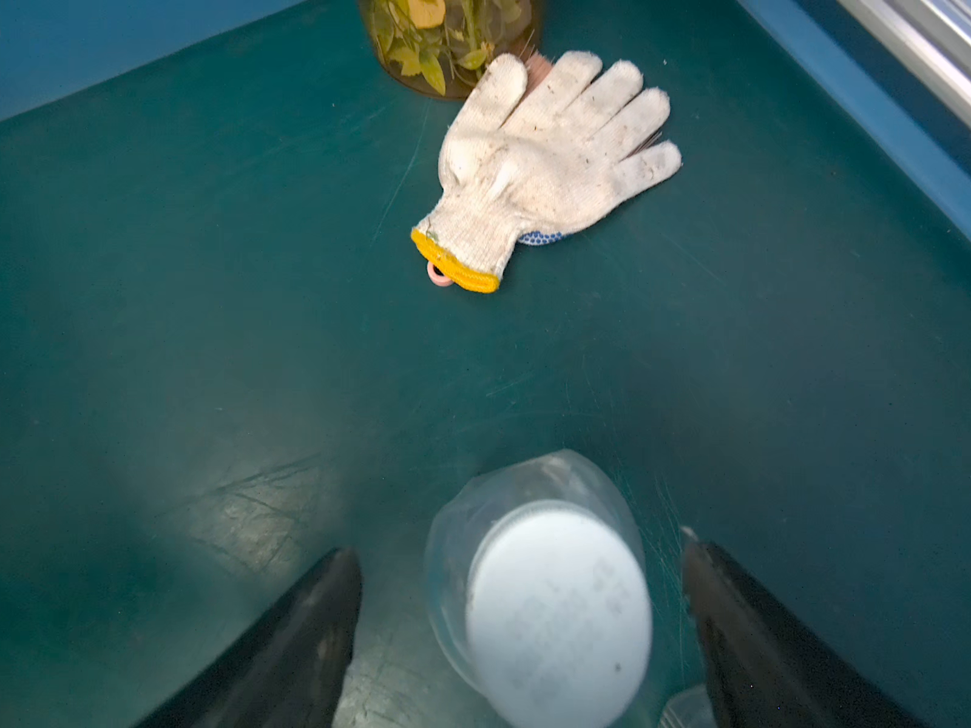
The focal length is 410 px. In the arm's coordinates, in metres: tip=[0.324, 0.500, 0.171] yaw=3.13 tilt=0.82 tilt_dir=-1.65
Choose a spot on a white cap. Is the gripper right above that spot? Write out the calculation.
White cap: at (558, 617)
Where the gripper would land: (518, 574)
Error right in the picture ≈ 0.008 m
Error up in the picture ≈ -0.005 m
Picture right, in the arm's axes = (cos(yaw), sin(yaw)) = (cos(3.13), sin(3.13)) = (-1.000, 0.012)
Picture up, in the arm's axes = (-sin(yaw), cos(yaw)) = (-0.012, -1.000)
Move = error right × picture right + error up × picture up = 0.008 × (-1.000, 0.012) + (-0.005) × (-0.012, -1.000) = (-0.008, 0.005) m
Goal = tip + move = (0.324, 0.500) + (-0.008, 0.005) = (0.316, 0.505) m
Distance to move = √((-0.008)² + 0.005²) = 0.009 m
Lined up (within 0.02 m)? 0.009 < 0.02, so yes
